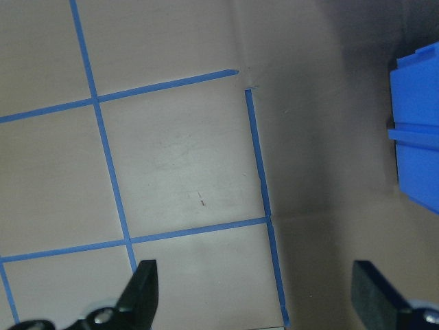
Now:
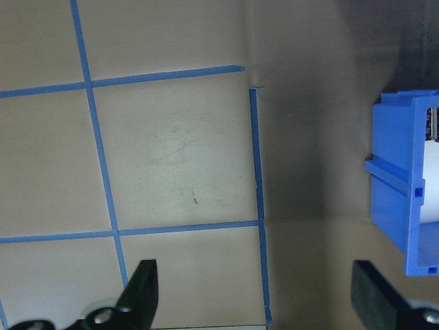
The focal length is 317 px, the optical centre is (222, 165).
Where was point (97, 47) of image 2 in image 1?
[102, 65]
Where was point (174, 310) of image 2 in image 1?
[190, 317]
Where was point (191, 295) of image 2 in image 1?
[205, 301]
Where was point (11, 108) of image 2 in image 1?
[25, 129]
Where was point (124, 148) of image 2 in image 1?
[131, 157]
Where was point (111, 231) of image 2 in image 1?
[123, 239]
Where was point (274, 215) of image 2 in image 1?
[281, 211]
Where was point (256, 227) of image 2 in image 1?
[264, 224]
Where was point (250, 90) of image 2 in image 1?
[246, 91]
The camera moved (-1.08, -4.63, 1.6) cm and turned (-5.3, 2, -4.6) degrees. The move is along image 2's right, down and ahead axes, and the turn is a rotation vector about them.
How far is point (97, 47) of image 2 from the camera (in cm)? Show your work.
Match in image 1: (102, 65)
Lens distortion: small
Without the rotation = (102, 65) rotated by (5.3, -2, 4.6) degrees = (95, 20)
Disparity in y = 20 - 47 = -27 px
Pixels from centre = 20 - 165 = -145 px
Depth = (focal length · move down - pixels from centre · move ahead) / disparity = (317 · (-4.63) - (-145) · 1.6) / (-27) = (-1467.71 - (-232)) / (-27) = -1235.71 / (-27) = 45.8 cm
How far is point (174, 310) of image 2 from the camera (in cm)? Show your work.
Match in image 1: (190, 317)
Lens distortion: small
Without the rotation = (190, 317) rotated by (5.3, -2, 4.6) degrees = (170, 280)
Disparity in y = 280 - 310 = -30 px
Pixels from centre = 280 - 165 = 115 px
Depth = (focal length · move down - pixels from centre · move ahead) / disparity = (317 · (-4.63) - 115 · 1.6) / (-30) = (-1467.71 - 184) / (-30) = -1651.71 / (-30) = 55.1 cm
